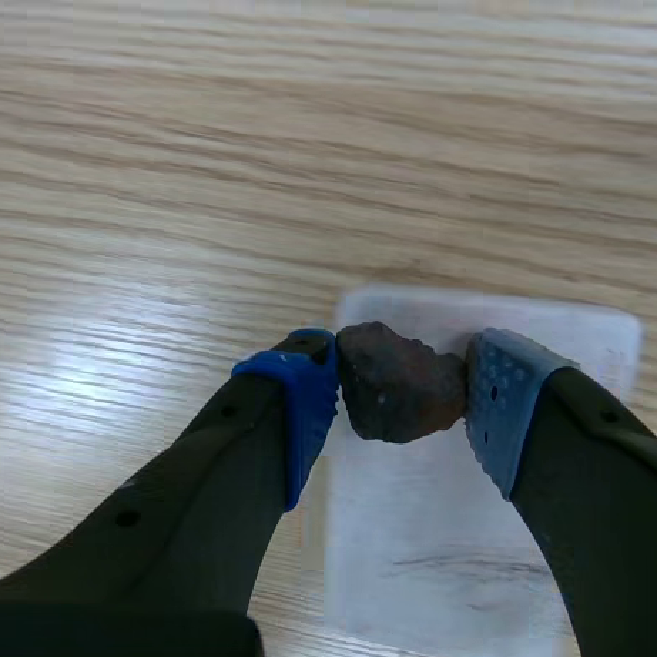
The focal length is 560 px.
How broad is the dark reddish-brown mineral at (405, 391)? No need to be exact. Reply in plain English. It measures about 29 millimeters.
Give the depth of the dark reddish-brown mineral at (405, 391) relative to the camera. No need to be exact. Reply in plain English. 127 millimeters.
